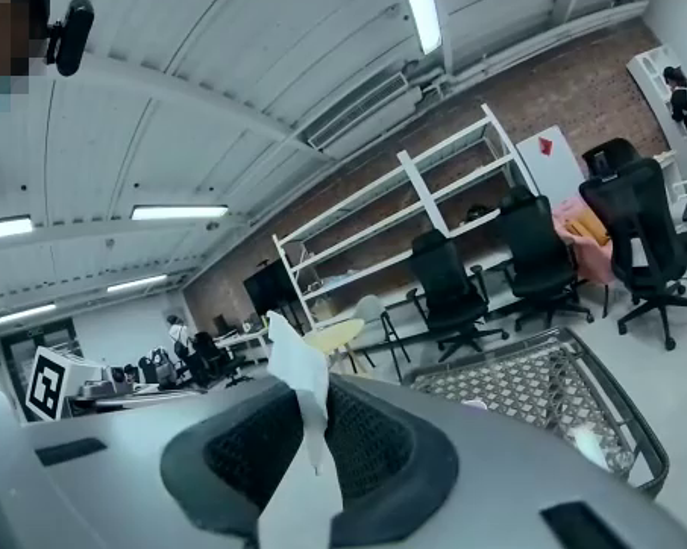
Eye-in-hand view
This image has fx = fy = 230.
**Find the distance between the spot at [460, 376] and the camera. Round it.**
Approx. 0.7 metres

**What's the camera's distance to the spot at [138, 355]? Round it.**
Approx. 4.0 metres

**Going by depth from the camera, is the spot at [244, 260] the nearer one relative to the spot at [164, 119]?**
No

